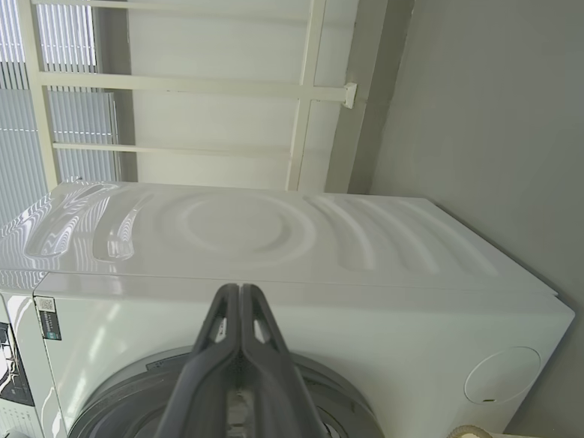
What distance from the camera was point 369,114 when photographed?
3.523 ft

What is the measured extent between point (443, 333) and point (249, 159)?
856mm

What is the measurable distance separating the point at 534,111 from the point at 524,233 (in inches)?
6.75

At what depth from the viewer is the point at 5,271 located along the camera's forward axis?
1.193 feet

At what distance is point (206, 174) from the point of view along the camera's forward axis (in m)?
1.16

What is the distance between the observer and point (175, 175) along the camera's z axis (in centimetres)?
113.6

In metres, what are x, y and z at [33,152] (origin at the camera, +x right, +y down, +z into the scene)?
(-0.803, -0.212, 1.044)

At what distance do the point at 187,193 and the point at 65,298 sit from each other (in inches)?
11.10

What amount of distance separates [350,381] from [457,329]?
0.429 feet

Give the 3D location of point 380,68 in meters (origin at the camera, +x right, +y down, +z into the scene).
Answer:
(0.227, -0.394, 1.028)

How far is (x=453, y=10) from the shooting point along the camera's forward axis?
765 millimetres

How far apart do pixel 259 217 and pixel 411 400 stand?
0.30m

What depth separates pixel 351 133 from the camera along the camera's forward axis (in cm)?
112.5

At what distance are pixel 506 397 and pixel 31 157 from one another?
4.202ft

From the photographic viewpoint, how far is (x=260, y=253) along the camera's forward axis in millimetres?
464

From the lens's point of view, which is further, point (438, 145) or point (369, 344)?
point (438, 145)

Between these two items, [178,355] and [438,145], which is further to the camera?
[438,145]

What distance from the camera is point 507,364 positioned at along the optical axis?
46.7 centimetres

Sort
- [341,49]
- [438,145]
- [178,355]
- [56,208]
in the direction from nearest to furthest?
1. [178,355]
2. [56,208]
3. [438,145]
4. [341,49]

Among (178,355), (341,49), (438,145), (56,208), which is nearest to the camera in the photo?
(178,355)

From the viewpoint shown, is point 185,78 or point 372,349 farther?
point 185,78

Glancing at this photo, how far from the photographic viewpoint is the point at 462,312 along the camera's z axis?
1.401 feet

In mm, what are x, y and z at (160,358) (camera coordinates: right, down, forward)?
(-141, 153, 382)
